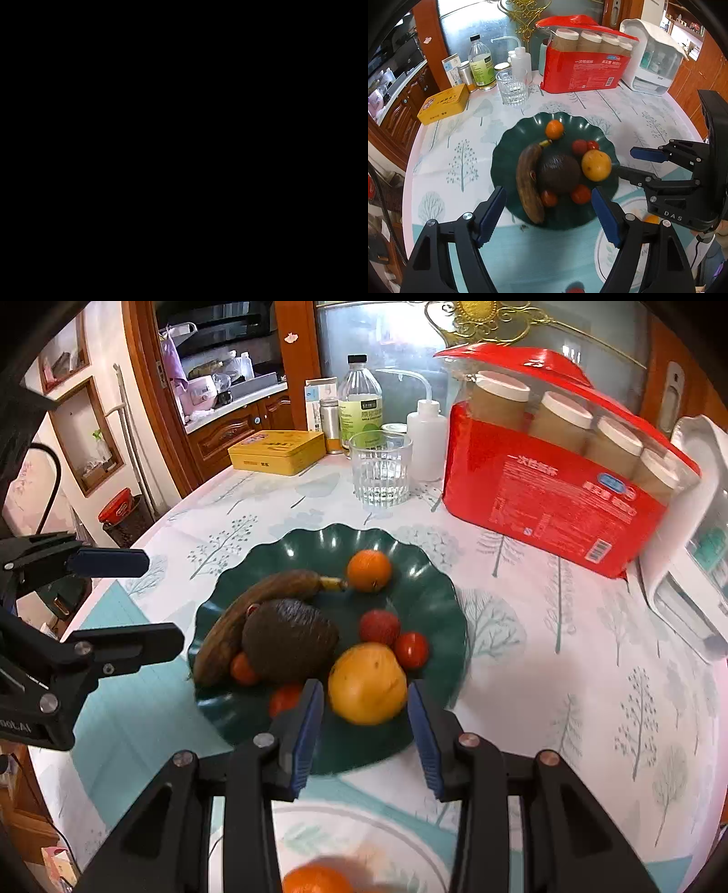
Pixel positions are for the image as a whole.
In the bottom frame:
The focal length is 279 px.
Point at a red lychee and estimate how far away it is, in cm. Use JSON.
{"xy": [380, 627], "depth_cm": 20.8}
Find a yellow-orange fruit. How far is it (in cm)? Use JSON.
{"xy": [367, 684], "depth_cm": 16.7}
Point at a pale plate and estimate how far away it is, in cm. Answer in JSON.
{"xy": [410, 848], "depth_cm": 14.5}
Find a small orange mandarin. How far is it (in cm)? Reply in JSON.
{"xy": [369, 570], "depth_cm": 24.0}
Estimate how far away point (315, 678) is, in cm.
20.1
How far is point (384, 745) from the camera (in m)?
0.17
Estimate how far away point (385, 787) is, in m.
0.17
